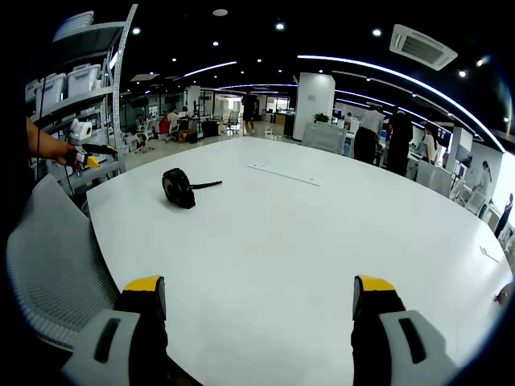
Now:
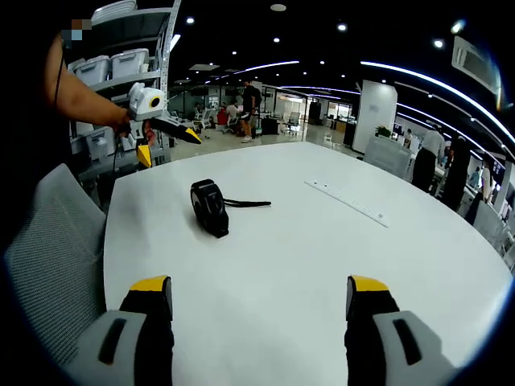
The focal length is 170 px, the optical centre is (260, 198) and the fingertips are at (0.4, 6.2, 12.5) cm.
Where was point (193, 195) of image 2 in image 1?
[165, 181]
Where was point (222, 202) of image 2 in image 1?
[188, 182]
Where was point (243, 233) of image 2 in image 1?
[206, 203]
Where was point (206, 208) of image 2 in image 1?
[177, 188]
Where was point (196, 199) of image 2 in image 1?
[169, 183]
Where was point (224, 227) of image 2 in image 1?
[192, 200]
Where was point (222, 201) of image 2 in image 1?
[188, 182]
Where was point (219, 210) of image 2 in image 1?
[186, 188]
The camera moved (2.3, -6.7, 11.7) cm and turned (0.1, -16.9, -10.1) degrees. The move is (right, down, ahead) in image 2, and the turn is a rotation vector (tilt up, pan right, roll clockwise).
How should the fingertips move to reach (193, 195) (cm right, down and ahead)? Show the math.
In image 1: (165, 181)
Lens distortion: too large to triangulate
Depth ≈ 31.7 cm
Right of the camera ≈ -13.1 cm
Down from the camera ≈ -0.7 cm
From the fingertips = (right, down, depth) − fingertips = (-13.1, -0.7, 31.7) − (0.4, 6.2, 12.5) = (-13.5, -6.9, 19.2) cm
Would closing now pinch that exact spot? no
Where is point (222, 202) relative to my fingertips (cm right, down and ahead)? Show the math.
In image 1: (188, 182)
Lens distortion: too large to triangulate
Depth ≈ 30.5 cm
Right of the camera = (x − centre x) × depth / focal length = (222 − 260) × 30.5 / 170 = -6.8 cm
Down from the camera = (y − centre y) × depth / focal length = (202 − 198) × 30.5 / 170 = 0.7 cm
From the fingertips = (right, down, depth) − fingertips = (-6.8, 0.7, 30.5) − (0.4, 6.2, 12.5) = (-7.2, -5.5, 18.0) cm
Would closing now pinch that exact spot? no
